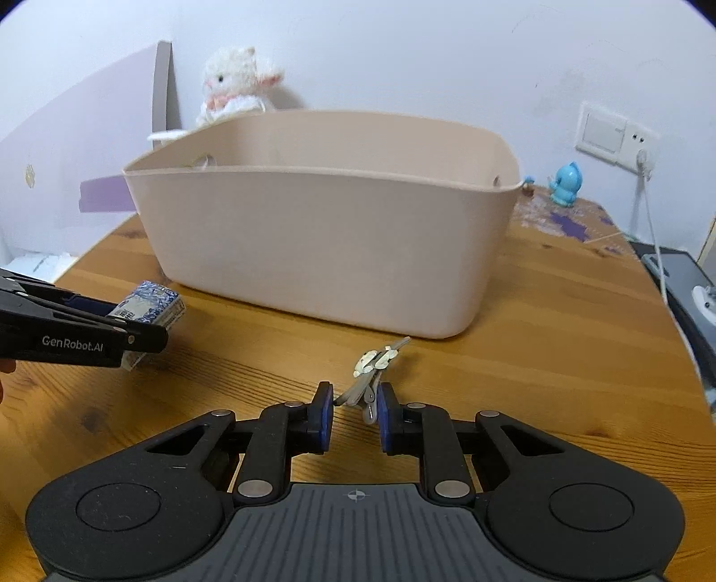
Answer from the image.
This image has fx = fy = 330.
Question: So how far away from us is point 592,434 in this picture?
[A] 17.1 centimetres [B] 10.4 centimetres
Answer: [A] 17.1 centimetres

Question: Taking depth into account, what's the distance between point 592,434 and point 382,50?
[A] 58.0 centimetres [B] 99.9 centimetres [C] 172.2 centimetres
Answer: [A] 58.0 centimetres

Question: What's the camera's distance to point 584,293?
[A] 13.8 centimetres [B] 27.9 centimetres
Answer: [B] 27.9 centimetres

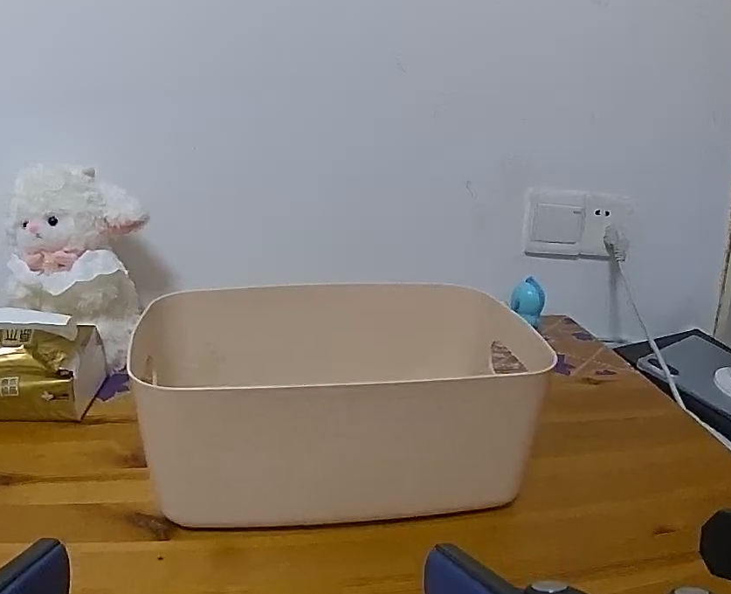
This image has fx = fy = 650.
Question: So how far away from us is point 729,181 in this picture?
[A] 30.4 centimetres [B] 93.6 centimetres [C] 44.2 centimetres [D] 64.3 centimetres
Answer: [B] 93.6 centimetres

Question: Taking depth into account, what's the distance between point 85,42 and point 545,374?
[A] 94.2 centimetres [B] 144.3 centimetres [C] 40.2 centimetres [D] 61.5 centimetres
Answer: [D] 61.5 centimetres

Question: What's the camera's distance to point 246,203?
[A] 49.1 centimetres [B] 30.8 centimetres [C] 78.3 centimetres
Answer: [C] 78.3 centimetres

